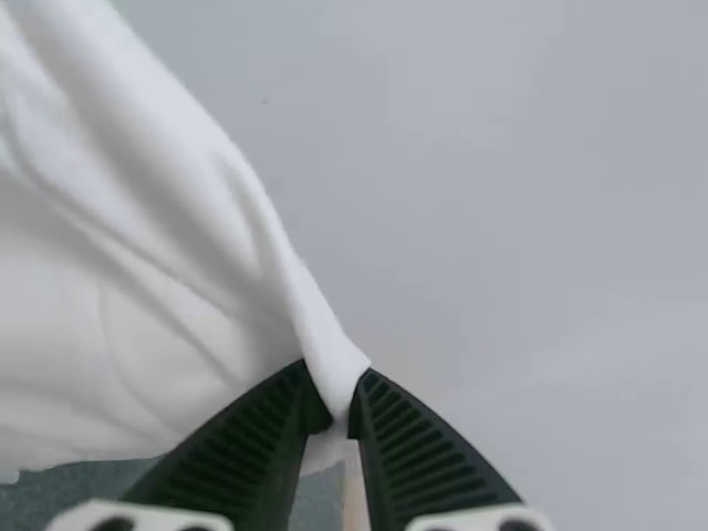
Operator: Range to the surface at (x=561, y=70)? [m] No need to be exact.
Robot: 0.36 meters, roughly.
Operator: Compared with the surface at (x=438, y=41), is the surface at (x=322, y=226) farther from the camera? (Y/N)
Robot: Y.
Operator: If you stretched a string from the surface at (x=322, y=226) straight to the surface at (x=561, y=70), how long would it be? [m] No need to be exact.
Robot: About 0.22 meters.
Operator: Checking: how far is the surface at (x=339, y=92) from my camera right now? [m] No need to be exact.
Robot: Somewhere near 0.39 meters.
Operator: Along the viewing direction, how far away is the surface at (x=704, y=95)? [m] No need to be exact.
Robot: The camera is 0.33 meters from the surface at (x=704, y=95).
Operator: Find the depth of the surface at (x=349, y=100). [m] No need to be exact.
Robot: 0.39 meters.
